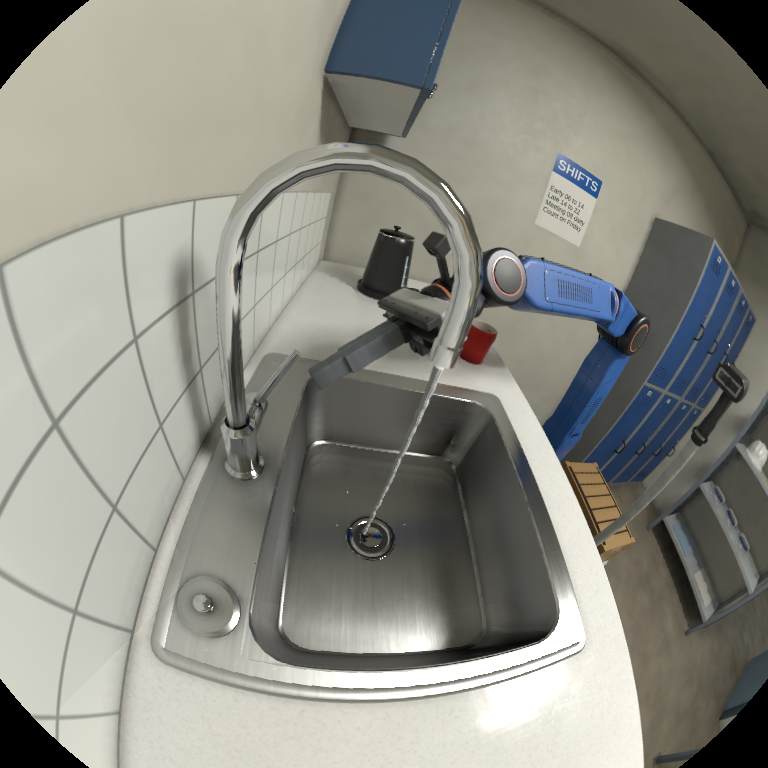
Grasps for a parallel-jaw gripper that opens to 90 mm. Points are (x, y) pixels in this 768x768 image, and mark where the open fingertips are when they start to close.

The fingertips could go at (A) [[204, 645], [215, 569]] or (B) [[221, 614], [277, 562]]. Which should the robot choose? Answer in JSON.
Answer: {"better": "A", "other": "finger_hits_object"}

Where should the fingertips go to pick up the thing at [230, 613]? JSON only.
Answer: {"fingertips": [[180, 630], [238, 584]]}

